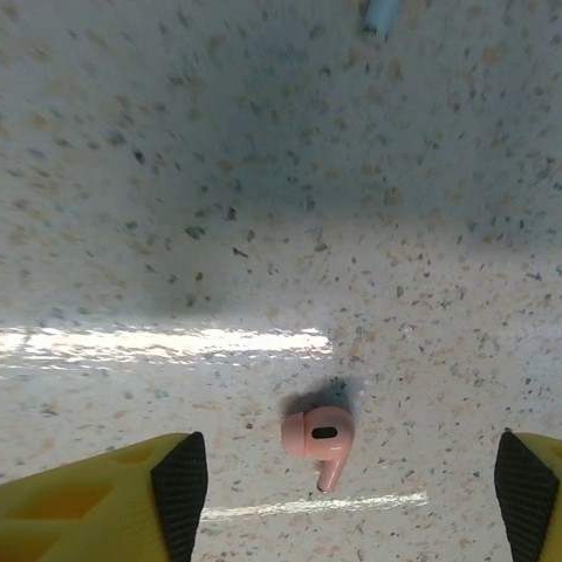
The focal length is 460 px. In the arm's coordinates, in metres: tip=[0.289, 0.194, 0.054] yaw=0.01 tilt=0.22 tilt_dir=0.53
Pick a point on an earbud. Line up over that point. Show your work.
Earbud: at (320, 433)
Where the gripper would land: (320, 355)
Offset right in the picture ≈ -0.002 m
Offset up in the picture ≈ -0.019 m
Picture right, in the arm's axes = (cos(yaw), sin(yaw)) = (cos(0.01), sin(0.01)) = (1.000, 0.010)
Picture up, in the arm's axes = (-sin(yaw), cos(yaw)) = (-0.010, 1.000)
Move = offset right × picture right + offset up × picture up = -0.002 × (1.000, 0.010) + (-0.019) × (-0.010, 1.000) = (-0.002, -0.019) m
Target = tip + move = (0.289, 0.194) + (-0.002, -0.019) = (0.287, 0.175) m
Length of the move = √((-0.002)² + (-0.019)²) = 0.019 m
Lined up before moving (within 0.02 m)? 0.019 < 0.02, so yes
